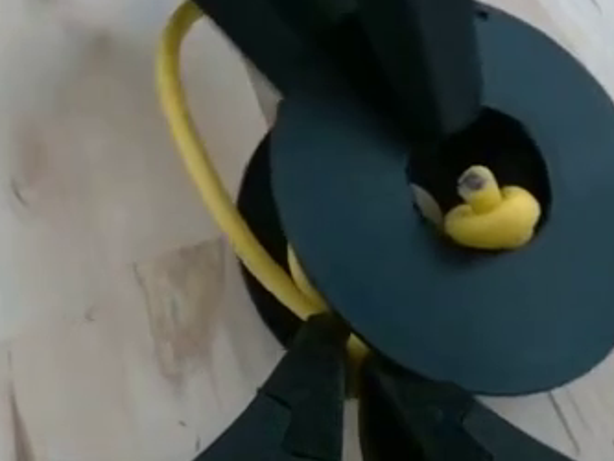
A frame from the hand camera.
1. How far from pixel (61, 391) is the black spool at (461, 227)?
8.6 cm
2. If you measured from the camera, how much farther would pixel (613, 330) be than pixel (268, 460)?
3.6 cm
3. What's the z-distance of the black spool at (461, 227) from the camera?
9.4 cm
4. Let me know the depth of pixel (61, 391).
12.1 cm
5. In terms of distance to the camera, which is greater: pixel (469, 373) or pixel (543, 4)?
pixel (543, 4)
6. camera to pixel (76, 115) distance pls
15.7 cm
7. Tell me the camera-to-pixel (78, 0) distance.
17.9 cm
